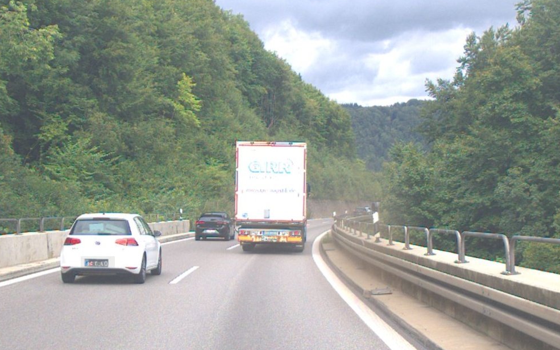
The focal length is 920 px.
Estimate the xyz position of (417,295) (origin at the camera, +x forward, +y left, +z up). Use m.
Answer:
(15.42, -2.31, -1.93)

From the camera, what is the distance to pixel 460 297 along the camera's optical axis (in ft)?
36.5

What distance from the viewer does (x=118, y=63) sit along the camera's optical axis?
71374 millimetres

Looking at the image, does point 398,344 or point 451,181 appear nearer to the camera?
point 398,344

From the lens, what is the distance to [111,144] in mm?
65555

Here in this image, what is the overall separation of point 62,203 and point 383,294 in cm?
3300

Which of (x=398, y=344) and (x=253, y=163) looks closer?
(x=398, y=344)

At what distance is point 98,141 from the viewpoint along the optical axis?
66015 millimetres

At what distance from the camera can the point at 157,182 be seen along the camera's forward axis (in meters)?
71.1

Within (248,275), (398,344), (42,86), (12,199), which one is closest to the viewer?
(398,344)

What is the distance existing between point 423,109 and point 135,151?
82.1 ft

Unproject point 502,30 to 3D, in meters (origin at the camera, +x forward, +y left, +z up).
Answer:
(77.04, -18.41, 11.37)

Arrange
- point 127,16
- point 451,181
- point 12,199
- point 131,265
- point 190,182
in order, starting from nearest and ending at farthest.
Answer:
point 131,265, point 12,199, point 451,181, point 127,16, point 190,182

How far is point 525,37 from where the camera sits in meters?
56.3

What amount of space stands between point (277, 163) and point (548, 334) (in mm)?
24789

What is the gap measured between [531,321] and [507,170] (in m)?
42.2

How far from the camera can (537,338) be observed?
28.8ft

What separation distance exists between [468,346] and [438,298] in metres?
3.76

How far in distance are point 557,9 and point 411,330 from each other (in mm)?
49230

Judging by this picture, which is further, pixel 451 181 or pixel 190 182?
pixel 190 182

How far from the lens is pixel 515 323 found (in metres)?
8.82

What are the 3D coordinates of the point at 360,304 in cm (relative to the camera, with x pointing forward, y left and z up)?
(1542, -135, -208)

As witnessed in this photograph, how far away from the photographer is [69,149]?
63.0 metres
